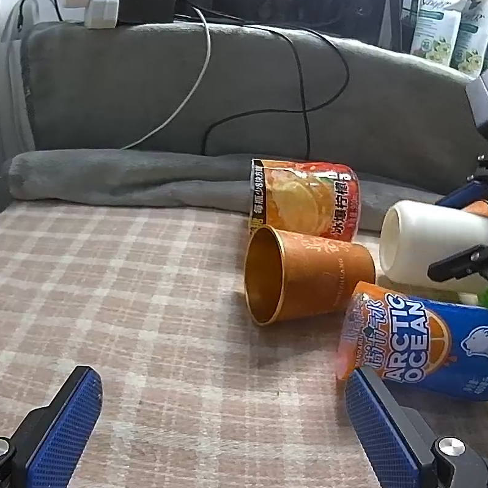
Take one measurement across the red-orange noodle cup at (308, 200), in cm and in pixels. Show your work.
True size ~ 9.5 cm
Edges: (252, 197), (361, 203)
Size in the image = sqrt((361 - 252)**2 + (203 - 197)**2) = 109 px
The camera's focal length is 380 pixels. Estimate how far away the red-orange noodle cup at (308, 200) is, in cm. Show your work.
Depth = focal length * true size / size in the image = 380 * 9.5 / 109 = 33.1 cm
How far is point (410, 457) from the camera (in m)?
0.071
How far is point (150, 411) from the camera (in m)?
0.210
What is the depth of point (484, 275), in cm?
21.7
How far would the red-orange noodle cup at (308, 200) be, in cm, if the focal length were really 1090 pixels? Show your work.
Depth = focal length * true size / size in the image = 1090 * 9.5 / 109 = 95.0 cm
